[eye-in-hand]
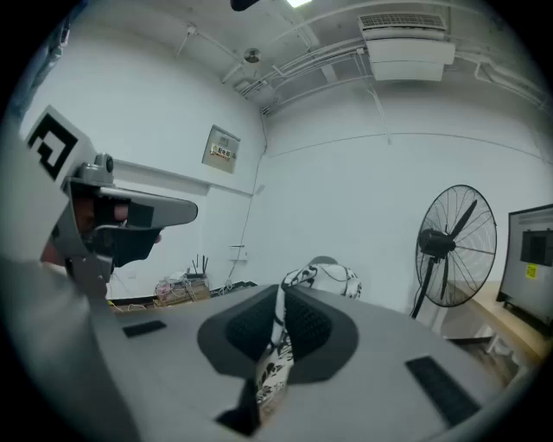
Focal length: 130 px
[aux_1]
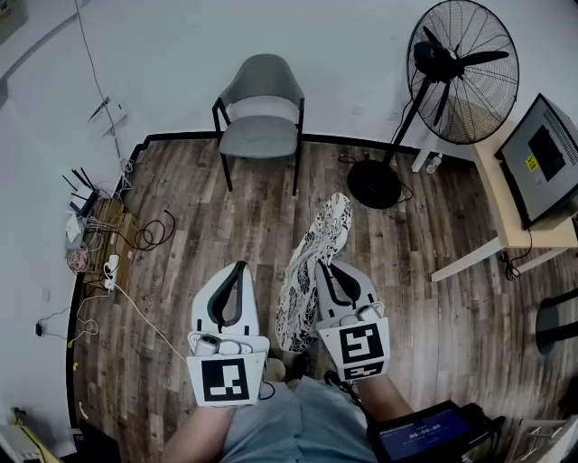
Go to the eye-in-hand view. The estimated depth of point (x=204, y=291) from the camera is 129cm.
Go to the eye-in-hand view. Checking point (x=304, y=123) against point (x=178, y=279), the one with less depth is point (x=178, y=279).
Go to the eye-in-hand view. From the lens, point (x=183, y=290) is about 109cm away.
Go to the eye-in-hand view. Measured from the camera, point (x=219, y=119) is 145cm away.
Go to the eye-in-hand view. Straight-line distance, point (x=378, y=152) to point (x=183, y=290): 255cm.
